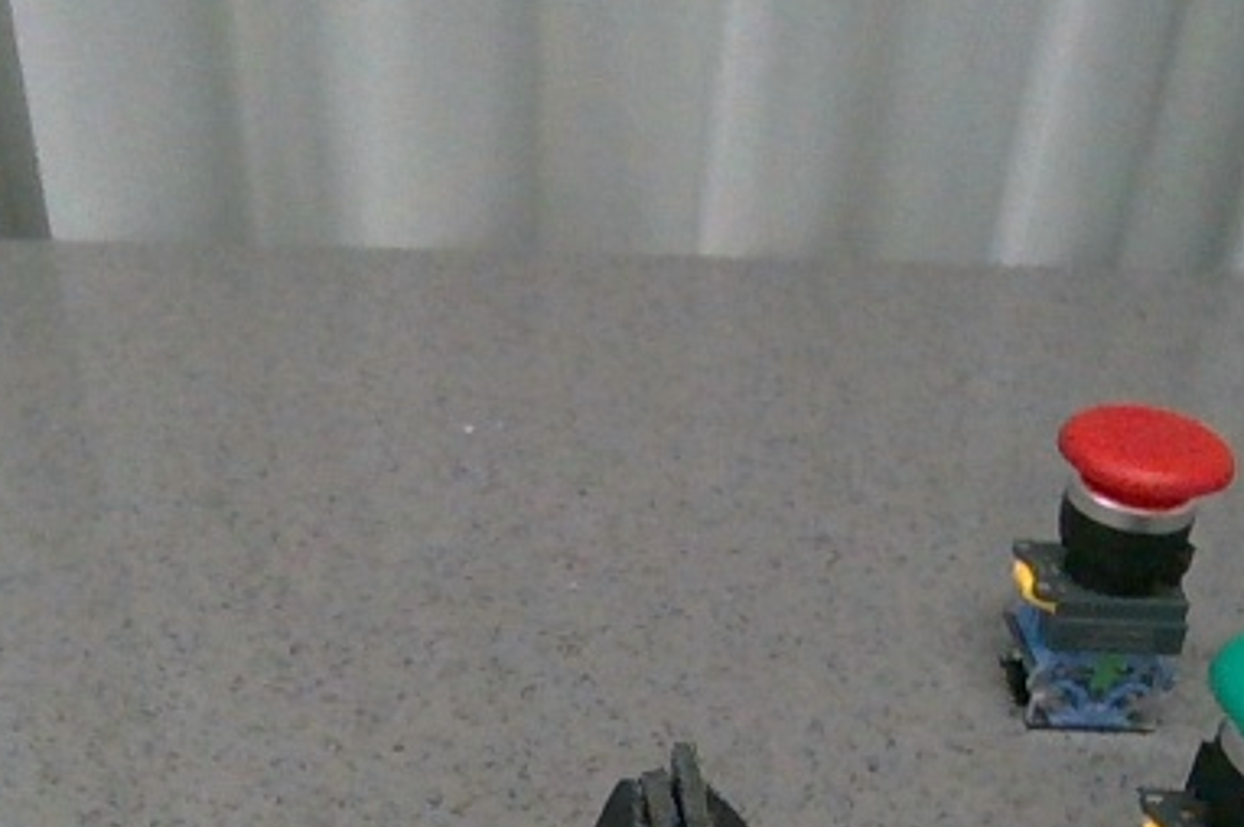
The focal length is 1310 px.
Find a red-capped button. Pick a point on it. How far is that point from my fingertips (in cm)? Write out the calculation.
Where the fingertips would meet: at (655, 766), depth ≈ 10.2 cm
Red-capped button: at (1151, 460), depth ≈ 29.1 cm
Forward = object depth − fingertip depth = 29.1 − 10.2 = 18.9 cm
Right of the fingertips ≈ 13.1 cm
Down from the fingertips ≈ -3.4 cm
Distance = √(forward² + right² + down²) = √(18.9² + 13.1² + (-3.4)²) = 23.2 cm
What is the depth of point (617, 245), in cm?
63.8
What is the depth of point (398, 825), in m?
0.30
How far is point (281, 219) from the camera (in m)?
0.65
